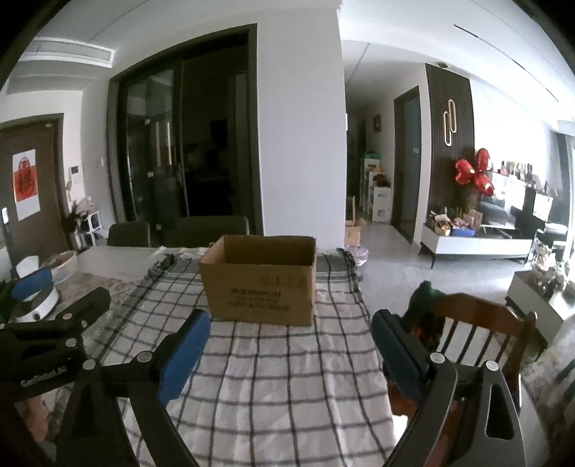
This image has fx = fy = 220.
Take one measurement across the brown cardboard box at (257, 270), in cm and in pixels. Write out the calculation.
Real size ~ 20.5 cm
Edges: (256, 322), (258, 235)
Size in the image = sqrt((258 - 256)**2 + (322 - 235)**2) = 87 px
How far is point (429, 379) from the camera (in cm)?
6.2
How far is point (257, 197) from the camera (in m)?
1.54
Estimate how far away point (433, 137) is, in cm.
181.6
